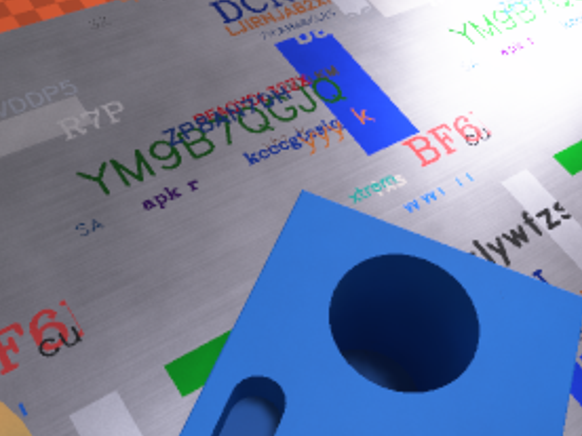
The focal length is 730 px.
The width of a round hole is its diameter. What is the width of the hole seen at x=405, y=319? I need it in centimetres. 4.3 centimetres
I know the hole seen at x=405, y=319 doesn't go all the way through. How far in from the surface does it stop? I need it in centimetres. 6.7 centimetres
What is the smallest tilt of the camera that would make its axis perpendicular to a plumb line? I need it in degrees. 55 degrees
